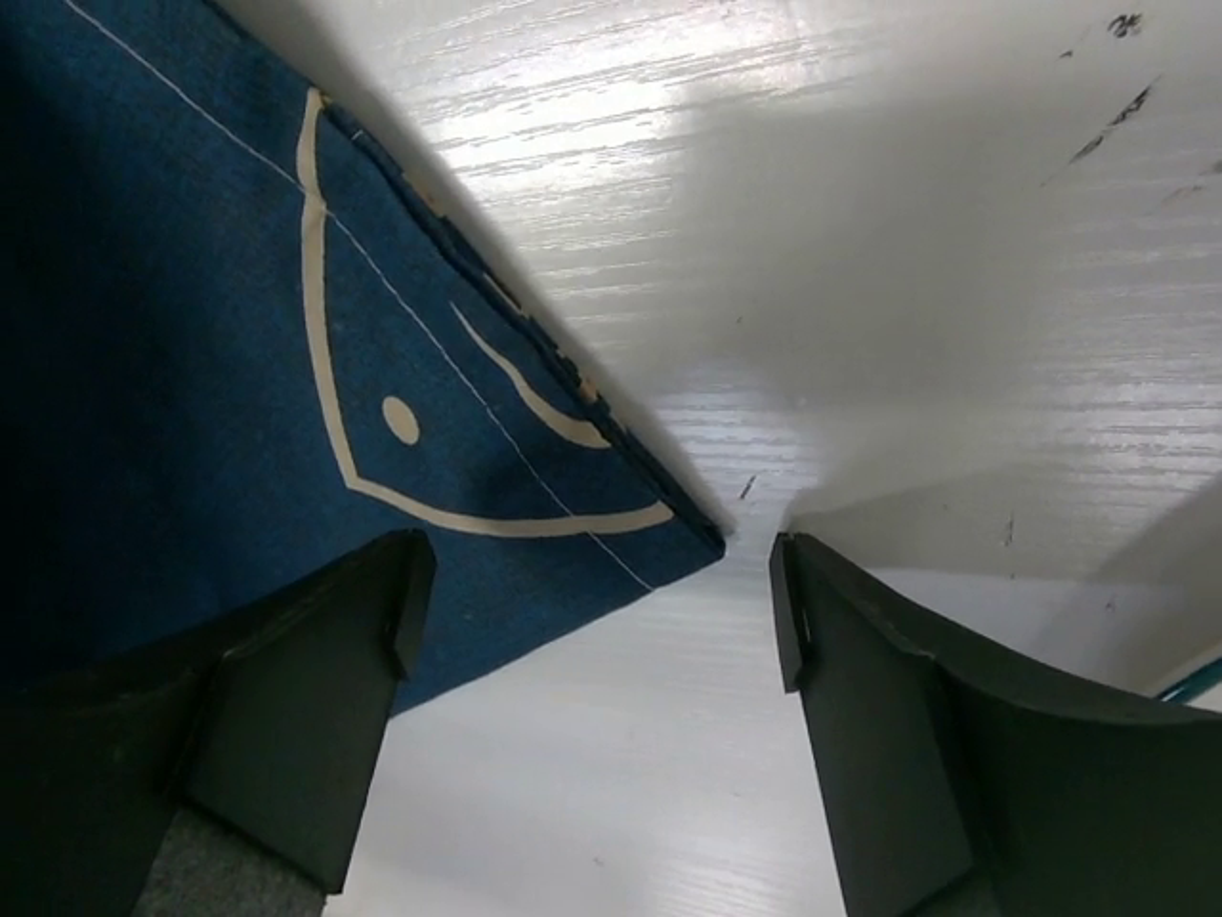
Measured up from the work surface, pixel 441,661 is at 0.0 cm.
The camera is 11.8 cm above the work surface.
